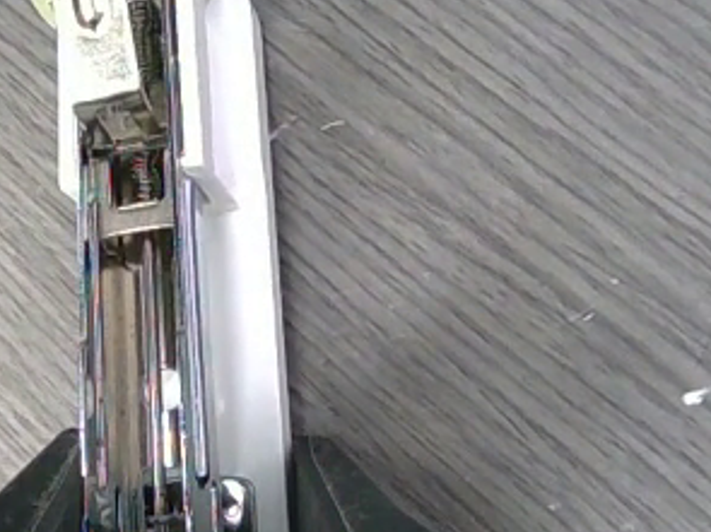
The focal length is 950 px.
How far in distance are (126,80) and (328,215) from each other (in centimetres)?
4.6

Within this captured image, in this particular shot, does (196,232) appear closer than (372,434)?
Yes

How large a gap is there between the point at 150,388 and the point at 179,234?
0.022m

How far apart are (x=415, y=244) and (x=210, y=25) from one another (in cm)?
4.7

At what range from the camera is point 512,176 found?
0.155 metres

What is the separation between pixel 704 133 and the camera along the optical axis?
15.3cm

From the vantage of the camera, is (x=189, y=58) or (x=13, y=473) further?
(x=13, y=473)

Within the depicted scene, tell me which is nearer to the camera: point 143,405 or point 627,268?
point 143,405

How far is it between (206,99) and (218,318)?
0.032 meters

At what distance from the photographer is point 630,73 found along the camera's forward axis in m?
0.156

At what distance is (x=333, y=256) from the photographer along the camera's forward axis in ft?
0.514

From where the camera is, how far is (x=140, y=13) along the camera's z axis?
0.436ft

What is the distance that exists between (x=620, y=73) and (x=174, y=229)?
7.4 centimetres

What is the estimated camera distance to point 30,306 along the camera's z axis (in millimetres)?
162

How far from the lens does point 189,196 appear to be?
0.428ft

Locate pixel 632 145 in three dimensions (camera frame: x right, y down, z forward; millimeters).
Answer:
(42, -18, 154)

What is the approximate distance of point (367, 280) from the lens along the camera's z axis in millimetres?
155

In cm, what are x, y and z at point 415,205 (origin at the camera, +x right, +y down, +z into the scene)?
(0.9, -0.9, 15.6)

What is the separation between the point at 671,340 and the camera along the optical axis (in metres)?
0.148

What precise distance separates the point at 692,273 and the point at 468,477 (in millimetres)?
45

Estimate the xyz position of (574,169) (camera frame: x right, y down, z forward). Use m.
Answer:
(0.033, -0.015, 0.154)
